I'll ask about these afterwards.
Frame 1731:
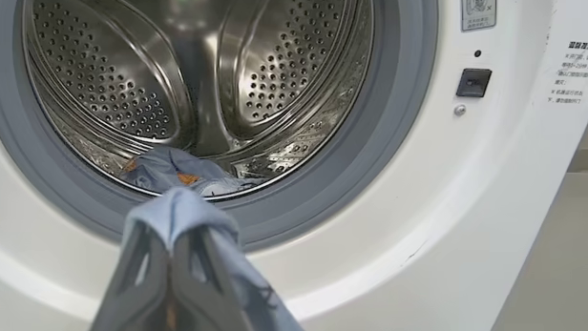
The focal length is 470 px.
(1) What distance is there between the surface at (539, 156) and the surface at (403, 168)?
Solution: 10.2 cm
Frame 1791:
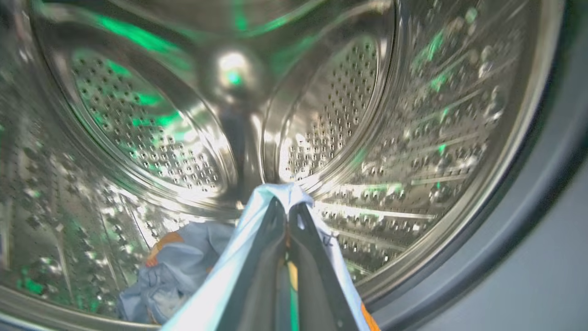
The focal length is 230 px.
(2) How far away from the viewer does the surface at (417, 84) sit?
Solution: 31.3 cm
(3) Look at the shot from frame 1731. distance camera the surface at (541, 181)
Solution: 43.1 cm
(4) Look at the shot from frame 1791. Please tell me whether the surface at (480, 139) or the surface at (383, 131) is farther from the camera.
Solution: the surface at (383, 131)
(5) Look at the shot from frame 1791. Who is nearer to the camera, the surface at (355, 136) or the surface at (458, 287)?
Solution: the surface at (458, 287)
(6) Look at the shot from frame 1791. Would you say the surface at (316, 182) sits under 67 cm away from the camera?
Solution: yep
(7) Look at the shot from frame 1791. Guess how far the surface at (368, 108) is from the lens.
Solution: 38.5 cm
